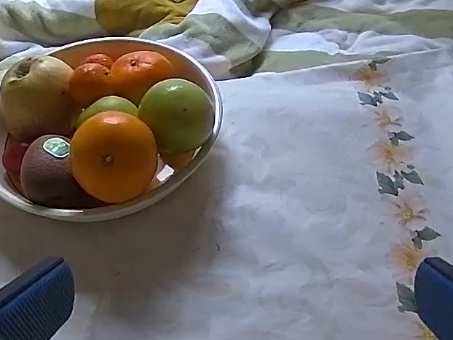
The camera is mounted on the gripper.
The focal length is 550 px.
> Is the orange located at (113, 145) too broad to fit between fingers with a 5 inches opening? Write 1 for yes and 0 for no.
0
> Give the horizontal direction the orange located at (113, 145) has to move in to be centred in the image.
right
